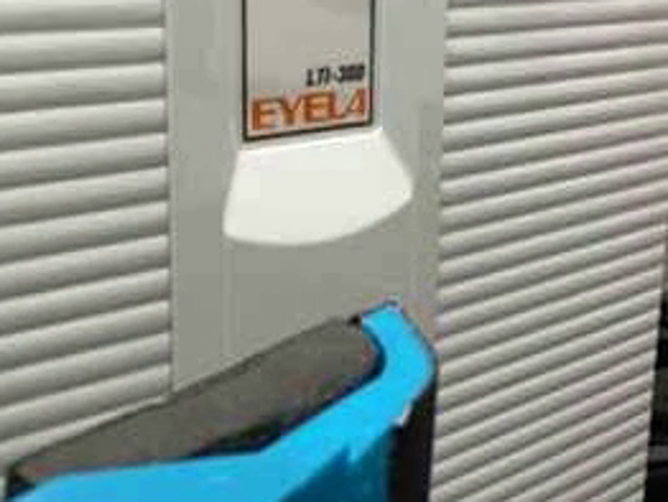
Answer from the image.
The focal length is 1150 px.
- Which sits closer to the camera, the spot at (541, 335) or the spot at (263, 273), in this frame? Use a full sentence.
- Of the spot at (541, 335) and the spot at (263, 273), the one in front from the camera's view is the spot at (263, 273).
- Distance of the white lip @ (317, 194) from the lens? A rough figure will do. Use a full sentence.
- The depth of the white lip @ (317, 194) is 0.25 meters.
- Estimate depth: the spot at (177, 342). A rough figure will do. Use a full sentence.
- The distance between the lens and the spot at (177, 342) is 0.23 meters.
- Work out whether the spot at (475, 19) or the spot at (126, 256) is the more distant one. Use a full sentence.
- Between the spot at (475, 19) and the spot at (126, 256), the one lying at greater depth is the spot at (475, 19).
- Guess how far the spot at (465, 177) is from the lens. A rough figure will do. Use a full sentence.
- The distance between the camera and the spot at (465, 177) comes out to 0.28 meters.
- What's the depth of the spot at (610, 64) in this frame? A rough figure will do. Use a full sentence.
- The spot at (610, 64) appears at a camera distance of 0.31 meters.
